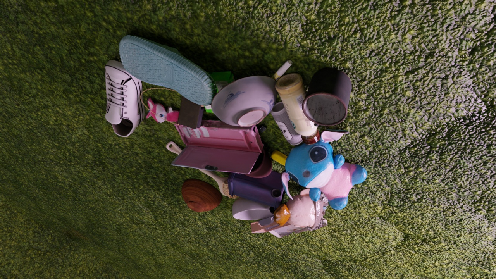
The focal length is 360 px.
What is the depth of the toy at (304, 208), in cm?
99.7
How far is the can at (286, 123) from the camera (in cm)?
81.5
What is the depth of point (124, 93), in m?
0.884
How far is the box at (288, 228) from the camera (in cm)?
114.9
